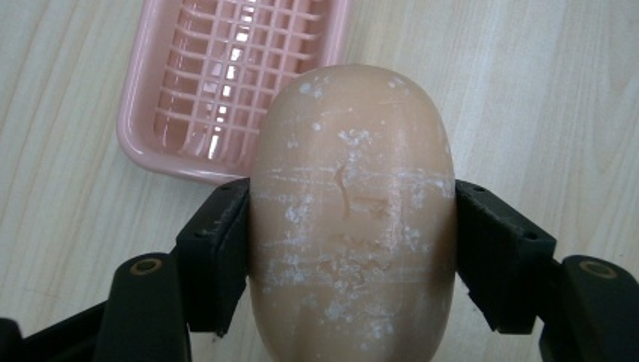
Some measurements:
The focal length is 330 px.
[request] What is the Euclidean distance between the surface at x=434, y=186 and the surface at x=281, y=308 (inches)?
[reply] Between the surface at x=434, y=186 and the surface at x=281, y=308, the distance is 2 in.
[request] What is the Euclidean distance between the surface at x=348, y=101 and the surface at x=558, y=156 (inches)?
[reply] Between the surface at x=348, y=101 and the surface at x=558, y=156, the distance is 6 in.
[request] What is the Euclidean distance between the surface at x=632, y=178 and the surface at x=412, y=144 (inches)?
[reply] Between the surface at x=632, y=178 and the surface at x=412, y=144, the distance is 7 in.
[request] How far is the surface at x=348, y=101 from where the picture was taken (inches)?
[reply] The depth of the surface at x=348, y=101 is 3 in.
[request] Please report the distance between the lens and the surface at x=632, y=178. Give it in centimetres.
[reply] The range from the camera to the surface at x=632, y=178 is 17 cm.
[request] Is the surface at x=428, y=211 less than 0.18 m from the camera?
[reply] yep
